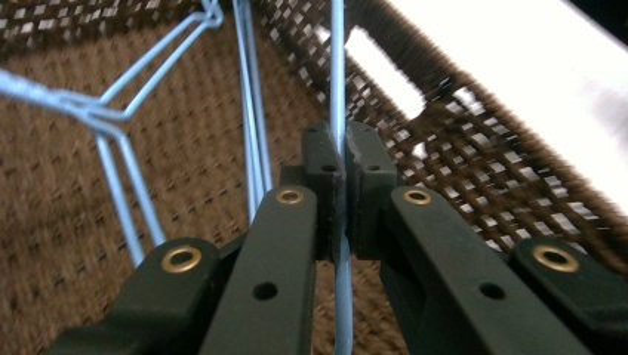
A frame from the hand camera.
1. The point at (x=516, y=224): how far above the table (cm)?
7.8
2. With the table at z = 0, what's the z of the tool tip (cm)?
13.0
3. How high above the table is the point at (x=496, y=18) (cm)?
0.0
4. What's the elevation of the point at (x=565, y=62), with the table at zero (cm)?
0.0
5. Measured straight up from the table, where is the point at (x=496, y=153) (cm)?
9.7
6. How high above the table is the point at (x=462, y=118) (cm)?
9.6
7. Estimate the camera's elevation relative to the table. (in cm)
21.9
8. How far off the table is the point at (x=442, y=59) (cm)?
11.2
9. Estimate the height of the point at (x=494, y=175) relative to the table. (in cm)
8.8
